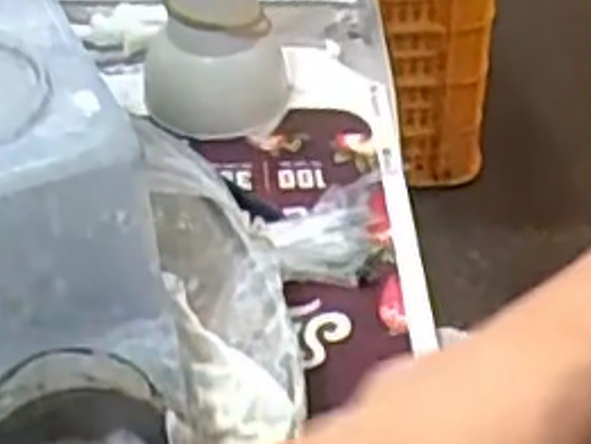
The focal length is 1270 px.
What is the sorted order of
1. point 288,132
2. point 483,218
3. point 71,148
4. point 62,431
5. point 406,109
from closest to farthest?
point 71,148 < point 62,431 < point 288,132 < point 406,109 < point 483,218

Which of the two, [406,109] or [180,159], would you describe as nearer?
[180,159]

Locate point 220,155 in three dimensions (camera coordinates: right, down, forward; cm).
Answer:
(-3.5, -3.2, 60.0)

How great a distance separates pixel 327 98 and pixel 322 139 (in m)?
0.04

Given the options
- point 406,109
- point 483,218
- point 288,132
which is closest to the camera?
point 288,132

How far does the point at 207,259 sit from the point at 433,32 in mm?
1063

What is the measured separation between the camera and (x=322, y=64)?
0.65 metres

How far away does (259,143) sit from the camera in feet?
1.98

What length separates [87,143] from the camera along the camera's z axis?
390 millimetres

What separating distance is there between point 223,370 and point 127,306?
57 millimetres

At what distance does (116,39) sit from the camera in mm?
652

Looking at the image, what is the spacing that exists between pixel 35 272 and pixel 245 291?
10.4 cm

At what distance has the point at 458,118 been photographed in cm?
164.6

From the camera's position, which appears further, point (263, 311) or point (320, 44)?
point (320, 44)

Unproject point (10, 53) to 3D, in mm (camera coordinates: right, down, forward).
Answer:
(-95, -56, 423)

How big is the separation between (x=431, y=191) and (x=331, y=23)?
1.08 m

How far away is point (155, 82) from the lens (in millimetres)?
612

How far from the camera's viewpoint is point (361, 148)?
606 millimetres

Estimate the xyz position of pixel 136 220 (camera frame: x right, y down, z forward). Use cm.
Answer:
(-5.0, 0.0, 40.4)

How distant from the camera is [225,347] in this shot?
47.5 cm

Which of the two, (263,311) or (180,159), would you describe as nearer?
(263,311)

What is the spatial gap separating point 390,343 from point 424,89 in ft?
3.63

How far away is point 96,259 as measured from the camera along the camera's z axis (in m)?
0.41
